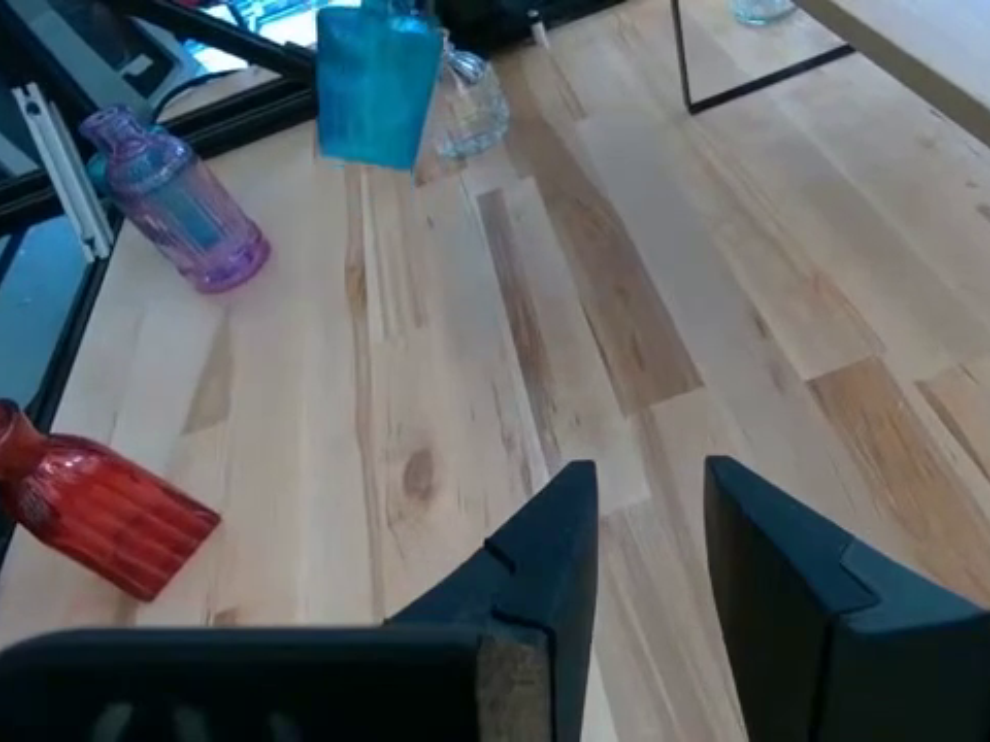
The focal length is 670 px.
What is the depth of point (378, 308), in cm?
43.9
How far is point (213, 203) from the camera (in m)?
0.470
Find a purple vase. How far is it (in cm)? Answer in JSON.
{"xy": [170, 194], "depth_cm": 44.3}
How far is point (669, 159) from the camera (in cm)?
46.4
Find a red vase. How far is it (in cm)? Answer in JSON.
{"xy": [87, 501], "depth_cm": 30.5}
